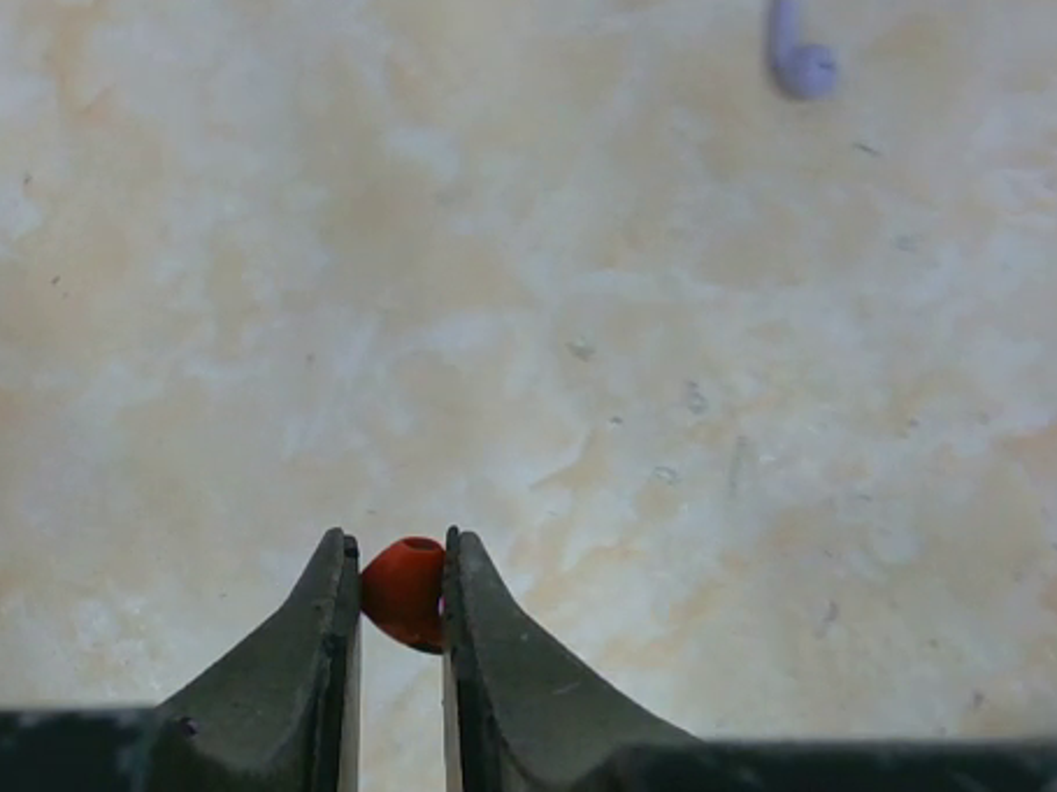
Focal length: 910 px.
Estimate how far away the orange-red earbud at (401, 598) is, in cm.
14.3
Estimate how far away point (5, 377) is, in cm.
28.3
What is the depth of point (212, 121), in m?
0.28
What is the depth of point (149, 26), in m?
0.28
